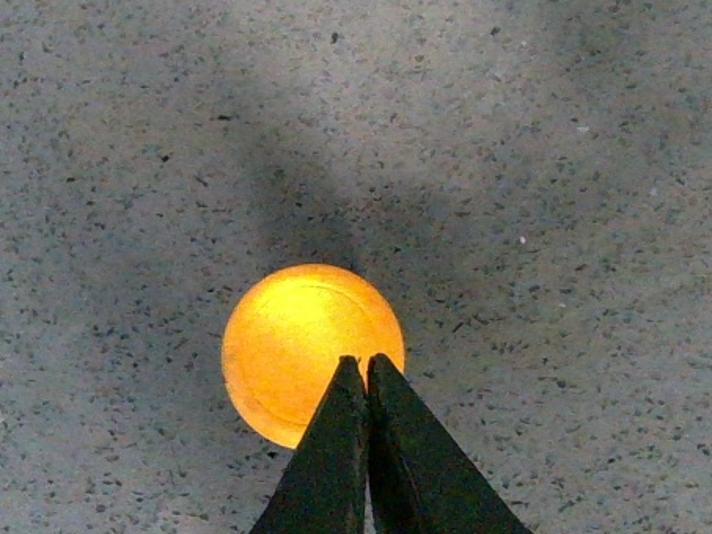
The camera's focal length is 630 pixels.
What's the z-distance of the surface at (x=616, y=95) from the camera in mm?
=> Roughly 213 millimetres.
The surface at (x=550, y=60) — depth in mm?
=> Roughly 216 millimetres.
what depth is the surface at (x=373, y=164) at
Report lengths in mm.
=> Roughly 211 millimetres.
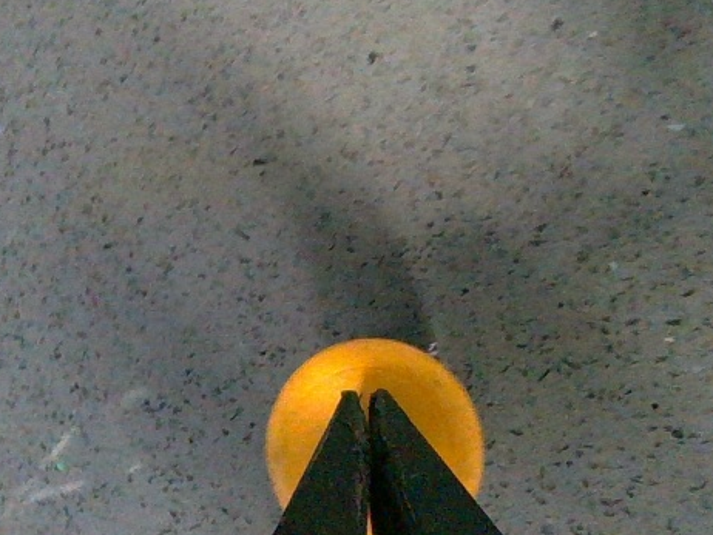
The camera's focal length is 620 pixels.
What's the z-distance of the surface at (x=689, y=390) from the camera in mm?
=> Roughly 165 millimetres.
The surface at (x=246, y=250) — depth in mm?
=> Roughly 193 millimetres.
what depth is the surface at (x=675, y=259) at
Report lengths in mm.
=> Roughly 172 millimetres.
